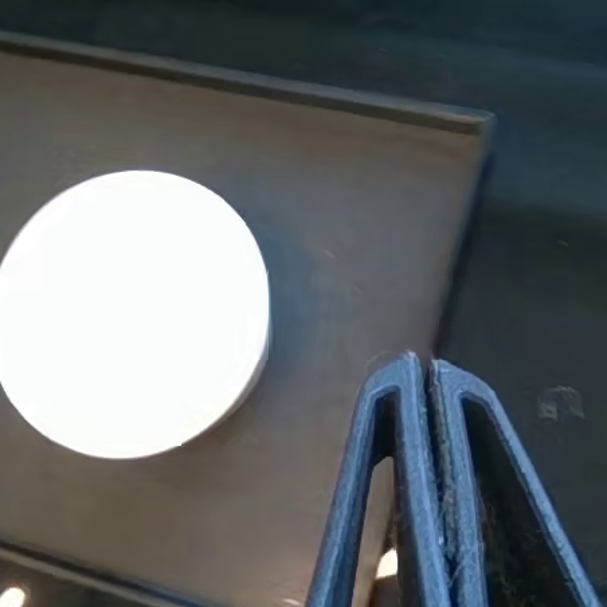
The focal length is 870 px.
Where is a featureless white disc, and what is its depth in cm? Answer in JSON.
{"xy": [128, 313], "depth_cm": 38.1}
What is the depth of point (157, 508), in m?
0.396
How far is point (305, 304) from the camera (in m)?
0.399
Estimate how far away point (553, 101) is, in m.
0.405
